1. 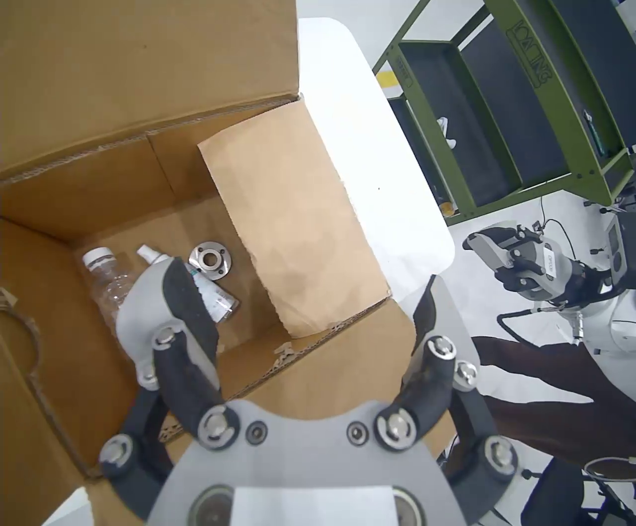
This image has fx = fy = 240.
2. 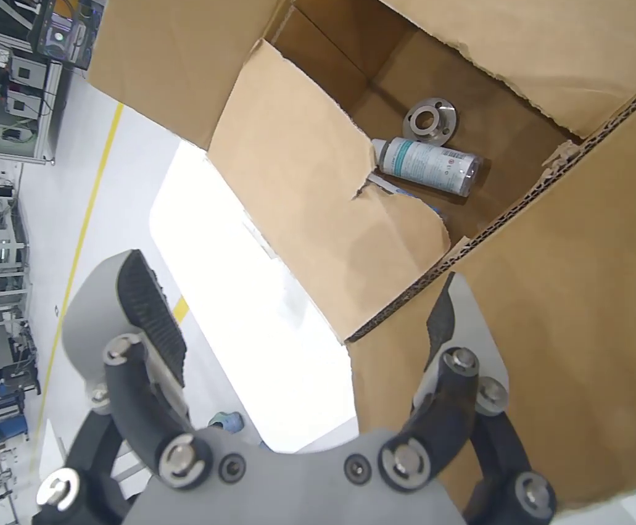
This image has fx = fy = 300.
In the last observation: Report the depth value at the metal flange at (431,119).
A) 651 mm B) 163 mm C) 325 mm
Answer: C
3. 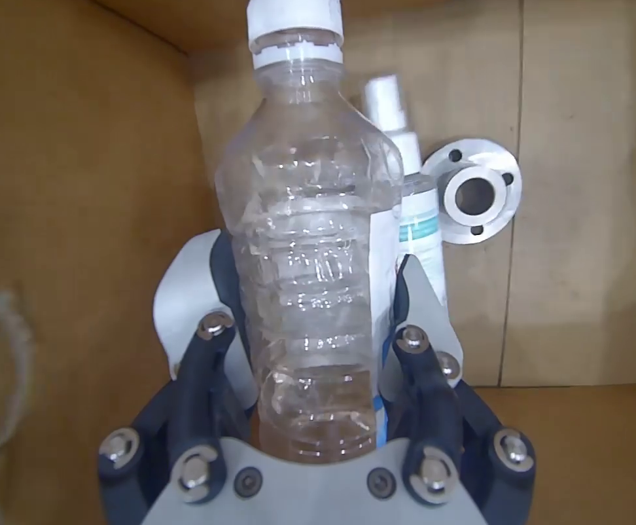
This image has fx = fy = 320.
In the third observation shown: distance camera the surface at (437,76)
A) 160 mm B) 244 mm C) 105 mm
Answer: A
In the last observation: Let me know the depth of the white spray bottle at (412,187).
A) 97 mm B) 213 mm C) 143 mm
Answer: C
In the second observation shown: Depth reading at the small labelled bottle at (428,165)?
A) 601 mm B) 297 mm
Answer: B
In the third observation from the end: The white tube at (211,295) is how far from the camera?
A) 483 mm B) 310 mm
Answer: B
